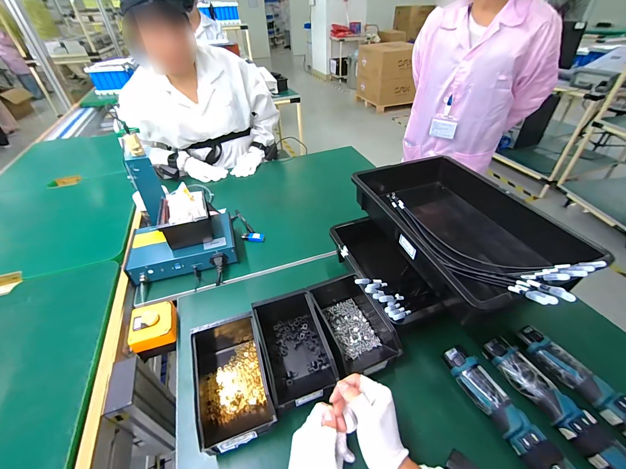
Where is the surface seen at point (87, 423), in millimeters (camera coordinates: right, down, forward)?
(-322, 270, 409)

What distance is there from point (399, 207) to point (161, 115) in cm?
82.9

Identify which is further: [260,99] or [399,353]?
[260,99]

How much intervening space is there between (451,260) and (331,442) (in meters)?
0.38

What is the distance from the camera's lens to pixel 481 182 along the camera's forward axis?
66.8 cm

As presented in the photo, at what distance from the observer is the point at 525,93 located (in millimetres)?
936

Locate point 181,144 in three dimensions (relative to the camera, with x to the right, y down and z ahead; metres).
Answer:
(-0.469, -0.322, 1.014)

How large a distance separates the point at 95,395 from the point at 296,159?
100.3cm

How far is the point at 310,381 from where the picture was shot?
476 mm

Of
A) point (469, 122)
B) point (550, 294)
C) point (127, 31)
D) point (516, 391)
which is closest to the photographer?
point (550, 294)

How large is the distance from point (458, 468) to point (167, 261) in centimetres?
63.2

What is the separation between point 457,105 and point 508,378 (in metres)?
0.91

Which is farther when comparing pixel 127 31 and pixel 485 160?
pixel 485 160

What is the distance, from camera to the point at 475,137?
103.4 cm

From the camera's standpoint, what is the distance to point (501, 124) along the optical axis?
1.01 meters

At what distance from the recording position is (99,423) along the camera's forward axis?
41.2 centimetres

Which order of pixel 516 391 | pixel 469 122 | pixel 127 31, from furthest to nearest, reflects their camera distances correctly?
pixel 469 122 > pixel 127 31 > pixel 516 391

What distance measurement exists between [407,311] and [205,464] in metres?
0.38

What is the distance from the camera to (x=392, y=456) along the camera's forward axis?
339mm

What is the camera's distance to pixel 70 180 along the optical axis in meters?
1.02

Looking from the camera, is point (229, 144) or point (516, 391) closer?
point (516, 391)

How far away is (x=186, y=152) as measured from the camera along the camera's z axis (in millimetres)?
1090

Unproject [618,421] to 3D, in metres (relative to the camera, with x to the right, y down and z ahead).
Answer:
(0.437, 0.267, 0.395)
